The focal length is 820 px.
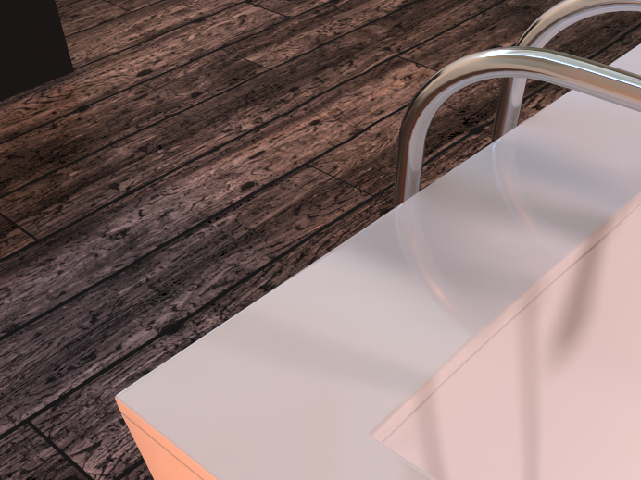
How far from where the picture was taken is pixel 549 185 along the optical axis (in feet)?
2.32

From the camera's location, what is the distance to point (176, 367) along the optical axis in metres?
0.55

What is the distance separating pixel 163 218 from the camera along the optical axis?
5.94 feet

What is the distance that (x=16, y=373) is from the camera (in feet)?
4.78

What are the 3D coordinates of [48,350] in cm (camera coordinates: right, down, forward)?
(-50, 20, 150)

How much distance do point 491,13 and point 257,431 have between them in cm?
239

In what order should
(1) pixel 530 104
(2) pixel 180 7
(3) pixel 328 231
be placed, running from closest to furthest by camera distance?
(3) pixel 328 231 < (1) pixel 530 104 < (2) pixel 180 7

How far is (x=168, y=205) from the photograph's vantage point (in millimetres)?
1848

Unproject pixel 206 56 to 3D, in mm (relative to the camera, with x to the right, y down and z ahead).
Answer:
(-337, -540, 2441)

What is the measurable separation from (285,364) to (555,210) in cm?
28

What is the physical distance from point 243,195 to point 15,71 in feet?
2.70

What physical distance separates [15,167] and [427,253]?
1.58 metres

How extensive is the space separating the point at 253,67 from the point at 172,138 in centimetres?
43

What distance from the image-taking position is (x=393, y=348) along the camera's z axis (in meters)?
0.56

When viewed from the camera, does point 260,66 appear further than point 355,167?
Yes

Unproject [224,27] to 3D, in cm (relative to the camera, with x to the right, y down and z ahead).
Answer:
(-30, -67, 261)

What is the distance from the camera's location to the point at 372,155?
2002 mm

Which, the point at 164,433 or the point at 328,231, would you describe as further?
the point at 328,231

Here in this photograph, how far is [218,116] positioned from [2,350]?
0.90 metres

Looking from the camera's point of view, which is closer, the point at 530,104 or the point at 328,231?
the point at 328,231

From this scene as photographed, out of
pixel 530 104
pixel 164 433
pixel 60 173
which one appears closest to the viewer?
pixel 164 433

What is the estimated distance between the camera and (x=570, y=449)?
0.77 meters

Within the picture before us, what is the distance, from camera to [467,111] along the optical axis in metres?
2.17
